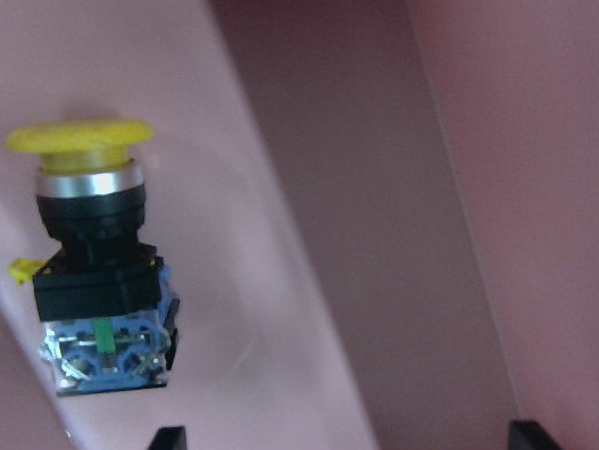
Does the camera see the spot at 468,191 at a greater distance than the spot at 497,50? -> yes
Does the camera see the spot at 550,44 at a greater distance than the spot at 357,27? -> no
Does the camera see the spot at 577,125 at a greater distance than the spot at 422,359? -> no
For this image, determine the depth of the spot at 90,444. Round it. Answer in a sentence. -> I'd estimate 19 cm.
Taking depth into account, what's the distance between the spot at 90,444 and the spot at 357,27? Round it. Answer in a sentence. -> It's about 17 cm.
